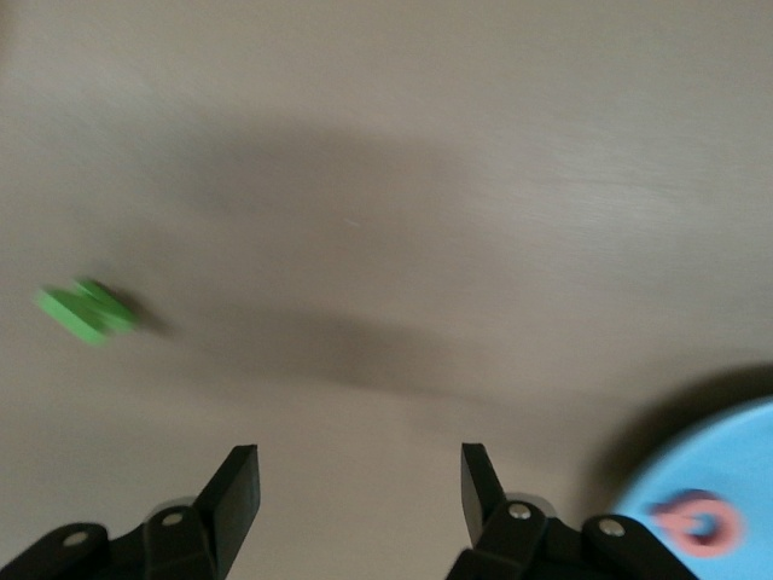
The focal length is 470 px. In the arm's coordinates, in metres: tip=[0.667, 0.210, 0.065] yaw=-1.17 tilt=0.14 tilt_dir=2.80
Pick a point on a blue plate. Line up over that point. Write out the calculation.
Blue plate: pixel (725, 467)
Going straight down, the gripper lands at: (378, 384)
Error right in the image ≈ 0.165 m
Error up in the image ≈ -0.037 m
Image right, in the arm's axes = (cos(yaw), sin(yaw)) = (cos(-1.17), sin(-1.17)) = (0.390, -0.921)
Image up, in the arm's axes = (-sin(yaw), cos(yaw)) = (0.921, 0.390)
Move = error right · image right + error up · image up = 0.165 · (0.390, -0.921) + (-0.037) · (0.921, 0.390) = (0.030, -0.166) m
Target = tip + move = (0.667, 0.210) + (0.030, -0.166) = (0.697, 0.044) m
Distance to move = √(0.030² + (-0.166)²) = 0.169 m
Already lined up (within 0.02 m)? 0.169 ≥ 0.02, so no
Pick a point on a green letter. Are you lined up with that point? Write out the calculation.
Green letter: pixel (86, 311)
Going straight down, the gripper lands at: (378, 384)
Error right in the image ≈ -0.134 m
Error up in the image ≈ 0.040 m
Image right, in the arm's axes = (cos(yaw), sin(yaw)) = (cos(-1.17), sin(-1.17)) = (0.390, -0.921)
Image up, in the arm's axes = (-sin(yaw), cos(yaw)) = (0.921, 0.390)
Move = error right · image right + error up · image up = -0.134 · (0.390, -0.921) + 0.040 · (0.921, 0.390) = (-0.015, 0.139) m
Target = tip + move = (0.667, 0.210) + (-0.015, 0.139) = (0.652, 0.349) m
Distance to move = √((-0.015)² + 0.139²) = 0.140 m
Lined up (within 0.02 m)? 0.140 ≥ 0.02, so no
